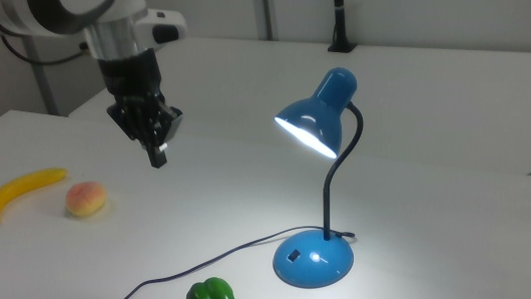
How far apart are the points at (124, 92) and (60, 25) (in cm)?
14.6
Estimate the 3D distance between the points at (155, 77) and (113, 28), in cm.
9.1
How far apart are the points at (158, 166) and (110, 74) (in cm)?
15.9
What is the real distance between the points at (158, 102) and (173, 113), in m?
0.026
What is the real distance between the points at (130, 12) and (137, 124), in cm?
16.8
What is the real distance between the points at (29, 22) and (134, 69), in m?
0.153
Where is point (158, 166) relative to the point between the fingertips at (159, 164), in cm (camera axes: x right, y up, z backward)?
0.0, -0.3, 1.1
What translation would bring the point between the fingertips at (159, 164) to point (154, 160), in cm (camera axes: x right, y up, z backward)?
-0.4, 0.6, 1.8
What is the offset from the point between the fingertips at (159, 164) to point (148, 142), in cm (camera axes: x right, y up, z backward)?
-1.0, 3.0, 3.4
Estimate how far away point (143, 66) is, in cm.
79.7
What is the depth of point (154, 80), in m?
0.815
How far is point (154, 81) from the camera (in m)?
0.816
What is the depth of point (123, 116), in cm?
88.2
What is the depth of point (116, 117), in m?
0.880
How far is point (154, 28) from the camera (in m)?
0.773
